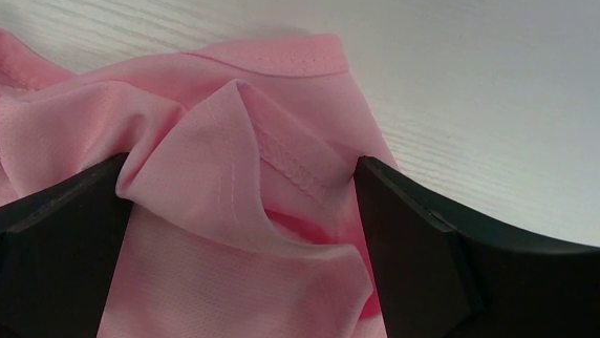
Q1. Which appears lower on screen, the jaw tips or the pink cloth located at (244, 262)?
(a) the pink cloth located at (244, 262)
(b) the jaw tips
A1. a

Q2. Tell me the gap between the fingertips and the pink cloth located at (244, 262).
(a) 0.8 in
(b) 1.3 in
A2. b

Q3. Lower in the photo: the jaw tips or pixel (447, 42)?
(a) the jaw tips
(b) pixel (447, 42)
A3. a

